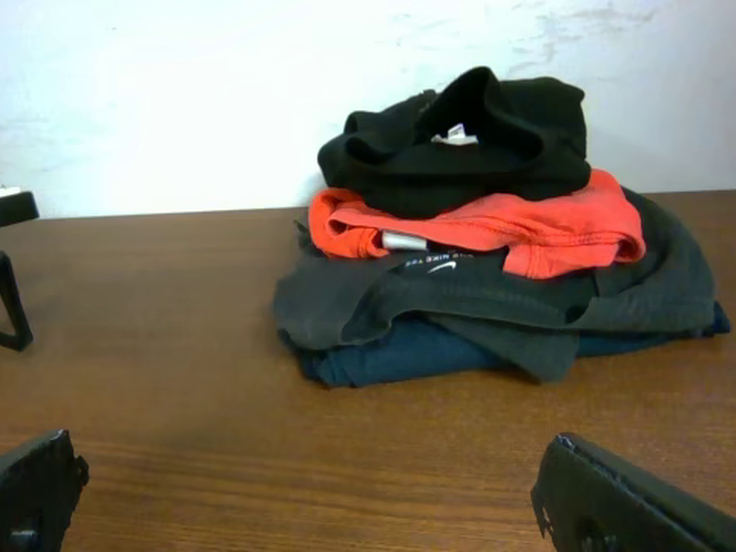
The side of the gripper that the black garment at column 416, row 177 is on is the right.
Measured at the fingertips, my distance to the fabric at column 420, row 351 is 25 cm.
For the fingertips to be even with the black garment at column 416, row 177, the arm must advance 27 cm.
Compared with the jaws, the cloth at column 569, row 232 is off to the right.
From the lens, the cloth at column 569, row 232 is about 31 cm away.
